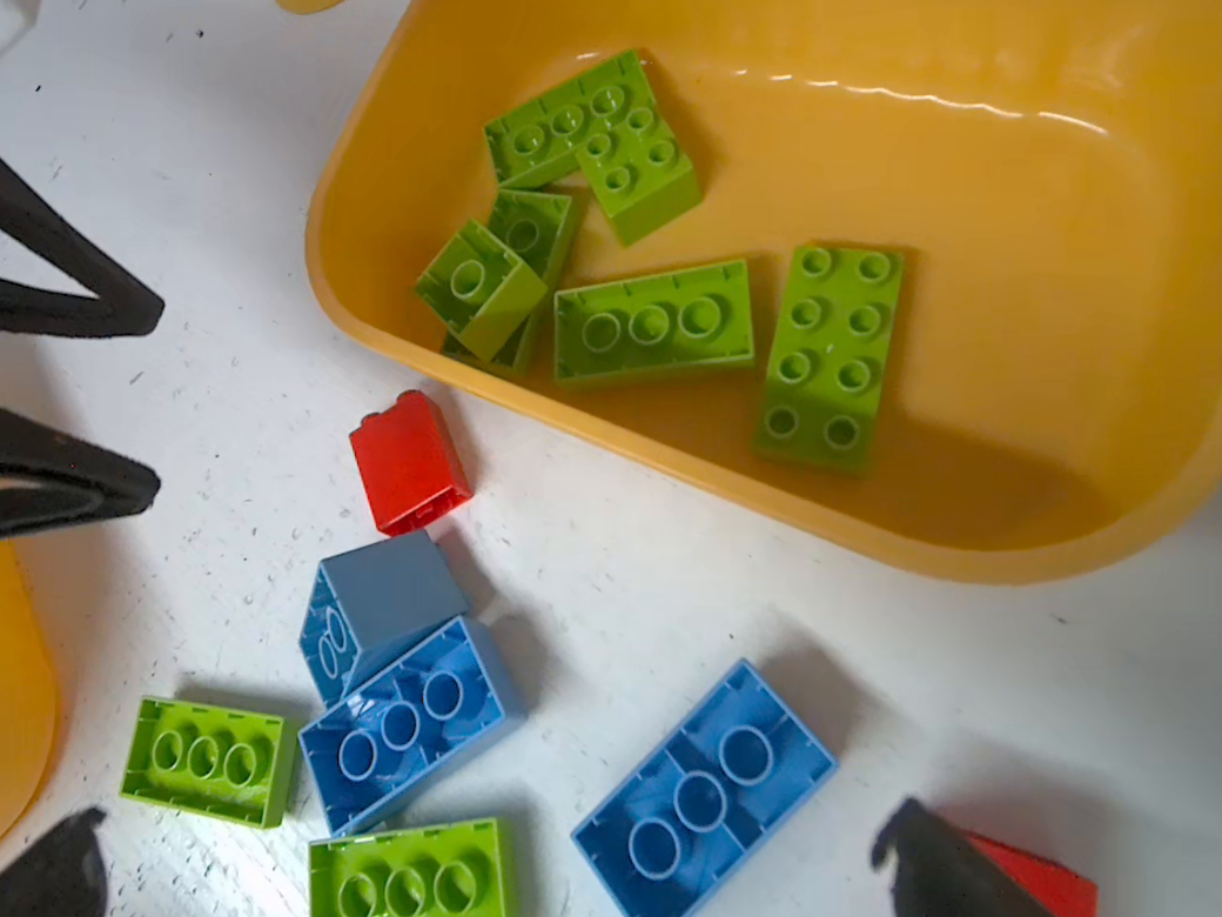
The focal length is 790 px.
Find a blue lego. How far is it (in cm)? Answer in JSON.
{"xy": [382, 597], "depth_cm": 24.5}
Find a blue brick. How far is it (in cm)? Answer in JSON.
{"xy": [743, 763], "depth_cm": 20.3}
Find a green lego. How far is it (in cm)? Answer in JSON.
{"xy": [405, 891], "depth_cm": 23.5}
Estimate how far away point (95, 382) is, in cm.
37.2
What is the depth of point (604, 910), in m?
0.220
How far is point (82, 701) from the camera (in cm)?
31.2
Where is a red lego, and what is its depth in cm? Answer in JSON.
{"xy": [405, 460], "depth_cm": 27.6}
